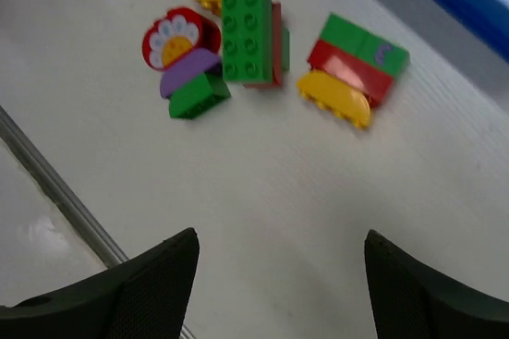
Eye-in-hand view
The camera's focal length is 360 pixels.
The sideways correction needed to align the end effector with the green brick at 339,32 is four centimetres right.
Right now, the green lego at 284,30 is twenty centimetres from the gripper tips.
Distance from the fingertips to the green block at 247,21: seventeen centimetres.
Measured sideways from the fingers, the position of the red lego at 374,83 is six centimetres right.
